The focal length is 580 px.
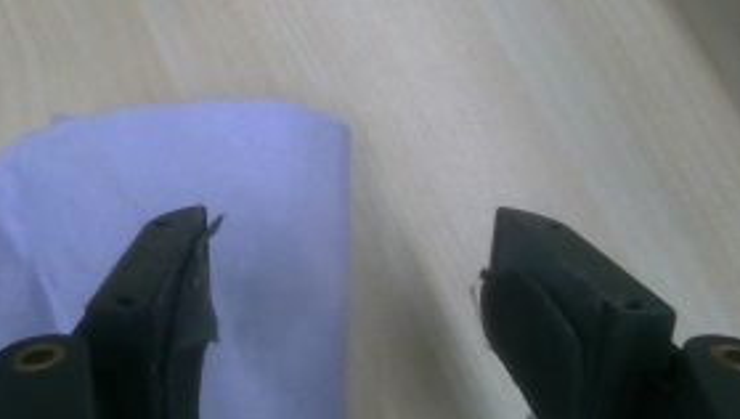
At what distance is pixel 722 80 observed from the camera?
154 millimetres

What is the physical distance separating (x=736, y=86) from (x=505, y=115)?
57 millimetres

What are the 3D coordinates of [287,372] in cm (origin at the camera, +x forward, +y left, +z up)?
(12.6, 1.8, -3.6)

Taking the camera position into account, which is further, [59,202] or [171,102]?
[171,102]

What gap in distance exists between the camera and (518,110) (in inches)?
5.94

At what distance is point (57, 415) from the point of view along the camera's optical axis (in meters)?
0.054

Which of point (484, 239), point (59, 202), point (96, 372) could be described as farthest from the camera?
point (484, 239)

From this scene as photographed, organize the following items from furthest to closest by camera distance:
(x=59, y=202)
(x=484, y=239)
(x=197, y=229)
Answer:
(x=484, y=239) > (x=59, y=202) > (x=197, y=229)

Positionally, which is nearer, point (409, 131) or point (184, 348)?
point (184, 348)

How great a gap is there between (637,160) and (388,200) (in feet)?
0.201

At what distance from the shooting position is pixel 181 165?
5.10 inches

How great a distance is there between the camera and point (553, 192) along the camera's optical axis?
0.147m

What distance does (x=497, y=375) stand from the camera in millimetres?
139

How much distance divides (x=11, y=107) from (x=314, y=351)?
0.105 m

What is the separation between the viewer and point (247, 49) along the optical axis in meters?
0.151

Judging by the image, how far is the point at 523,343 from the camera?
0.290ft

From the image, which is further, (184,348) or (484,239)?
(484,239)

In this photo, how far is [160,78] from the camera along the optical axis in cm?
14.9

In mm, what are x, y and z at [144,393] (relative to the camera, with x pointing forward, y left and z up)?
(65, 27, -22)

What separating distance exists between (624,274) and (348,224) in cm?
7.1

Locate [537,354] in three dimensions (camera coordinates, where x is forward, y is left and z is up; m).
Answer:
(0.085, -0.023, -0.020)

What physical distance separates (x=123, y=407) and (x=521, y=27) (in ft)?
0.435

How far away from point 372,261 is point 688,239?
0.245 feet
